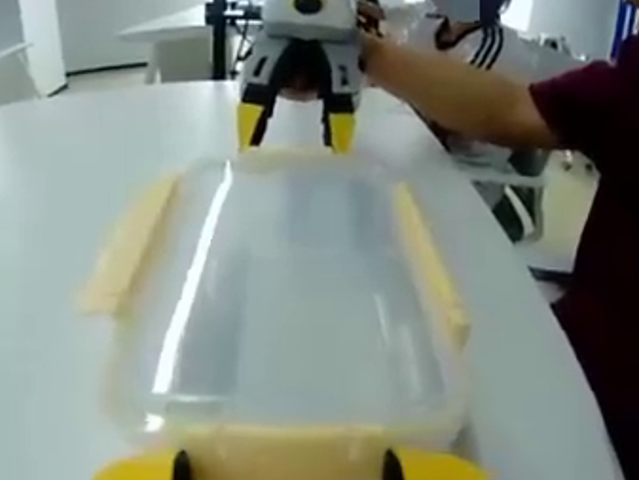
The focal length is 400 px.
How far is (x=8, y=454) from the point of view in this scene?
0.144 m

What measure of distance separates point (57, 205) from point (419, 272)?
1.162ft

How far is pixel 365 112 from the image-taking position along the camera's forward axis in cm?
60.6

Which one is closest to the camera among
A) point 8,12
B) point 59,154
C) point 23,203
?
point 23,203

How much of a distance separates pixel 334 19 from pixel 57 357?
32.1 cm

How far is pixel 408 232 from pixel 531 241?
1055 millimetres

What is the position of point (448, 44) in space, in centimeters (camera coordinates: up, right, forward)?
(46.3, 31.2, 83.4)

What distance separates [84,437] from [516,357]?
0.268 metres

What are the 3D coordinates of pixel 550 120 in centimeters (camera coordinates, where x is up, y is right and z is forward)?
(13.9, 26.5, 38.7)

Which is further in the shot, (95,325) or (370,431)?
(95,325)

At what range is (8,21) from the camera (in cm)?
250.7

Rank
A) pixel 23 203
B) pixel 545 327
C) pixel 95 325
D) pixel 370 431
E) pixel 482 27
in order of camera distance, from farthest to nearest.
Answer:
pixel 482 27, pixel 23 203, pixel 545 327, pixel 95 325, pixel 370 431

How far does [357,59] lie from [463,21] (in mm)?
643

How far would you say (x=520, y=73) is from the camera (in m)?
0.804

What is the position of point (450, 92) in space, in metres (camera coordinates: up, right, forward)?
(0.166, 0.148, 0.409)

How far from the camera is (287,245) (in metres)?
0.252

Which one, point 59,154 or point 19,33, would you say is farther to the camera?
point 19,33

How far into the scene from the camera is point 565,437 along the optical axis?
18.6cm

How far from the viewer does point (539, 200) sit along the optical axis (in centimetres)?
98.9

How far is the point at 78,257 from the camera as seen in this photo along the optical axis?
0.283 m

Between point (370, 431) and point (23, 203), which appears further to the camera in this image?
point (23, 203)

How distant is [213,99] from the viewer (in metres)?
0.626

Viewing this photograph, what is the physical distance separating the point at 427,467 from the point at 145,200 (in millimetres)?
186
